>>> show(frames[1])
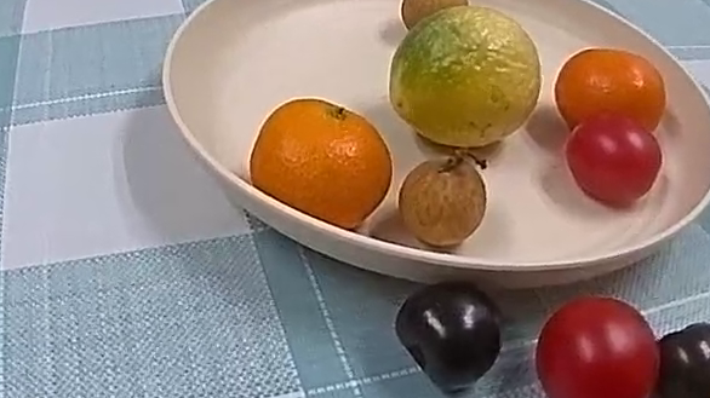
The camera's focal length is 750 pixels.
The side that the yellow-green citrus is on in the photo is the right.
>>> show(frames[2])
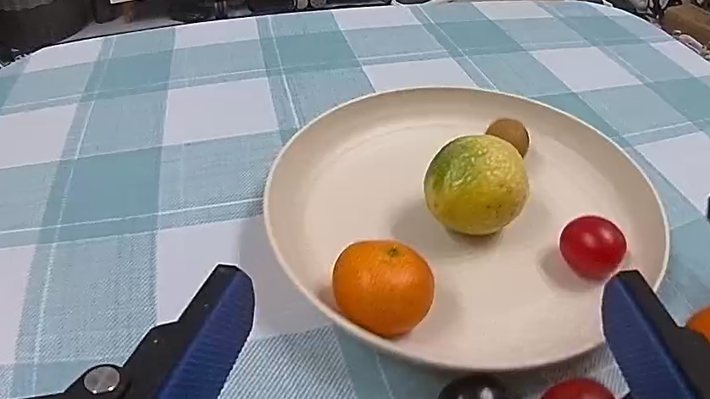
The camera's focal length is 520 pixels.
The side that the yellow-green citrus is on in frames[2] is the right.
